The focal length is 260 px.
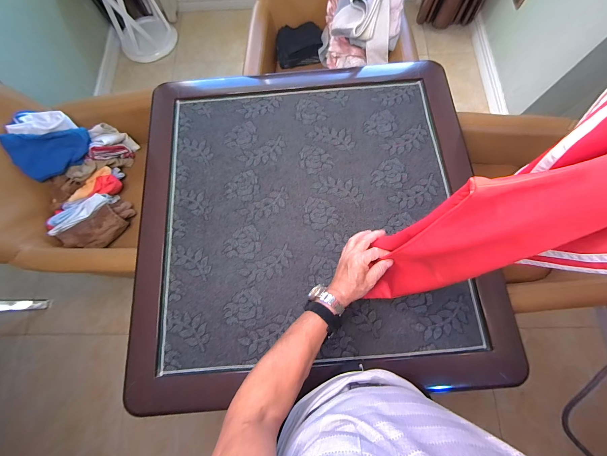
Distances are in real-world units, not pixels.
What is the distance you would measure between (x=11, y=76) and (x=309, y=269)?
170.0 centimetres

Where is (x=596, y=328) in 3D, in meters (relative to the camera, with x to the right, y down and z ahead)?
(1.378, 0.471, 1.218)

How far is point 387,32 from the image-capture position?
101.1 centimetres

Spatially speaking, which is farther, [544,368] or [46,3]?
[46,3]

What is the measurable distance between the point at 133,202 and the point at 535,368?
2008mm

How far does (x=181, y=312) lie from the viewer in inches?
26.07

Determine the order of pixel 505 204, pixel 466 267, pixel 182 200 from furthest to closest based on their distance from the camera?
pixel 182 200, pixel 466 267, pixel 505 204

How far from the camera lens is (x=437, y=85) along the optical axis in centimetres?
82.2

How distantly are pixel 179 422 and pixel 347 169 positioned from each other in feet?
4.700

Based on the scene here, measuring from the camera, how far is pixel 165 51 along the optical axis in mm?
1920

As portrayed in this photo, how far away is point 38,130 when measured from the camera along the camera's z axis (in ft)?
2.903

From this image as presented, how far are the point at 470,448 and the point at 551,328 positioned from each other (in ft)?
4.903

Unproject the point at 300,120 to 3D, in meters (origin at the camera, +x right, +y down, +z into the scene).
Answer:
(-0.010, -0.334, 0.807)

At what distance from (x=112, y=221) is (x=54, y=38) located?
130.2cm

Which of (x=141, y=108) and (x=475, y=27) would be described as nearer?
(x=141, y=108)

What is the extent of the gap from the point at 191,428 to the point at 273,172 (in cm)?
135.3

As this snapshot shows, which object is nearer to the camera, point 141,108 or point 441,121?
point 441,121

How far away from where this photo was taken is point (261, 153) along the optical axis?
2.557 ft

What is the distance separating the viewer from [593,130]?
209 mm

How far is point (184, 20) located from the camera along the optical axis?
1.954 metres

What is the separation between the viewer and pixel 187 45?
1.978m

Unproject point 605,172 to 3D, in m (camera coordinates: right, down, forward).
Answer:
(0.191, -0.035, 0.164)

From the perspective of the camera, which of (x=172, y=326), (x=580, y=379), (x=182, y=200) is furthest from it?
(x=580, y=379)
